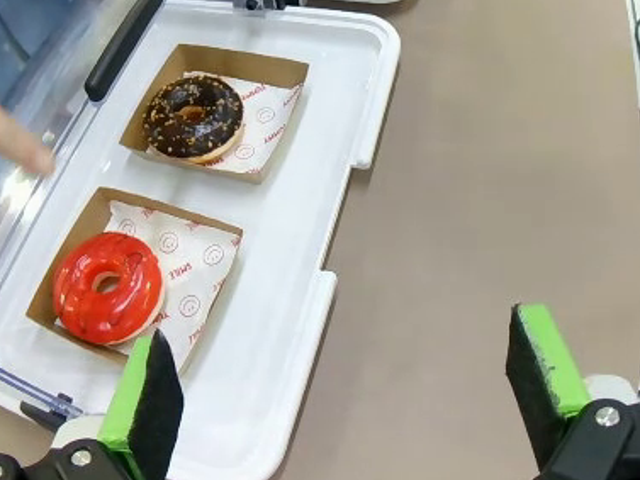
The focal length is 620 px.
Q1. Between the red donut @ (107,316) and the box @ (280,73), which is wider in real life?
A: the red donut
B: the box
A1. B

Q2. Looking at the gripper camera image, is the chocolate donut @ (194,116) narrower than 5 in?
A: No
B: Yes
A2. B

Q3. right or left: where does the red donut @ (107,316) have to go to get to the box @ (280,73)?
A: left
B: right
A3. B

